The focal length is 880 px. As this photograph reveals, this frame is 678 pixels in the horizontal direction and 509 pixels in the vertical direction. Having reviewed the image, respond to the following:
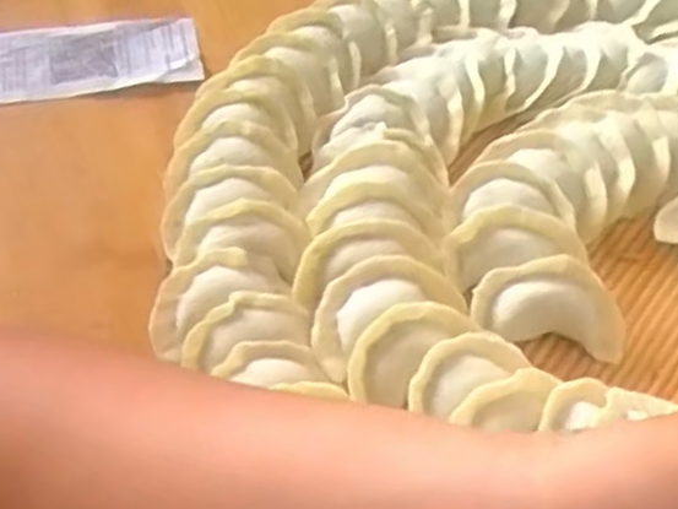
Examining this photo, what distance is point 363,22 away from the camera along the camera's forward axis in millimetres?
461

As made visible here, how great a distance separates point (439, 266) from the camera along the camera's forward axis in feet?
1.256

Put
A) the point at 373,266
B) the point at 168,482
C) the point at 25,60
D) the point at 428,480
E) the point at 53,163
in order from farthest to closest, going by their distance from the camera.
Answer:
the point at 25,60, the point at 53,163, the point at 373,266, the point at 168,482, the point at 428,480

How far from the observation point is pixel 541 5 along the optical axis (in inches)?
19.56

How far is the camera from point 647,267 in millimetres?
418

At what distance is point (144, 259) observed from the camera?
40.5 centimetres

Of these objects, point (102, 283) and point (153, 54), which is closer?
point (102, 283)

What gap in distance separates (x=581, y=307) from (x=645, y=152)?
3.78 inches

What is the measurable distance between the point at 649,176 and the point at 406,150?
0.373ft

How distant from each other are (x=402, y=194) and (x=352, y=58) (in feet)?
0.320

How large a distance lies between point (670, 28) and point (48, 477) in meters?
0.412

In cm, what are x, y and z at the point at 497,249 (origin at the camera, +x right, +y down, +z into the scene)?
(6.7, -0.2, 38.9)

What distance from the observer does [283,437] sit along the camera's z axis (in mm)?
209

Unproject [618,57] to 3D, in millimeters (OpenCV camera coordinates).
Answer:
(139, -99, 467)

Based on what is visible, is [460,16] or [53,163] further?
[460,16]

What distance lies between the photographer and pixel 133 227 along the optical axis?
0.407 metres

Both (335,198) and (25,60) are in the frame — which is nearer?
(335,198)

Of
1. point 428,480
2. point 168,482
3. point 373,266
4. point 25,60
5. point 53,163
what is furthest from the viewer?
point 25,60

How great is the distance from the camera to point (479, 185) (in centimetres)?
41.0

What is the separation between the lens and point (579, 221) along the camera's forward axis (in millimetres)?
413

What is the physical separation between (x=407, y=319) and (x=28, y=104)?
24.0cm

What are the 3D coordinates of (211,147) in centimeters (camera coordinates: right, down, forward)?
(-6.0, -5.0, 41.1)

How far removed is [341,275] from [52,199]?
0.493 feet
